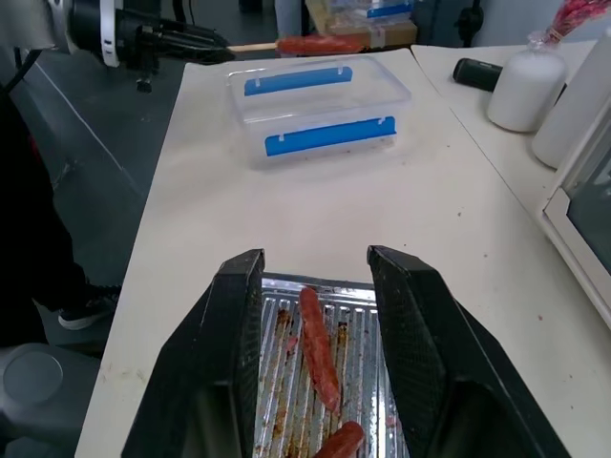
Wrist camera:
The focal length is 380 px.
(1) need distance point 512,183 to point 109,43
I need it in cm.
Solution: 44.0cm or so.
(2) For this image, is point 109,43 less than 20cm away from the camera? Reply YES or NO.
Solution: NO
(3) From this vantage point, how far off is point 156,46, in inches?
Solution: I'd estimate 13.7in.
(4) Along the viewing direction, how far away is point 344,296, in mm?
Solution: Its depth is about 313mm.
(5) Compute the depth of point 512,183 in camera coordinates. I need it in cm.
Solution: Approximately 42.9cm.
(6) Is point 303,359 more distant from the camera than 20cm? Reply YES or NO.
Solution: YES
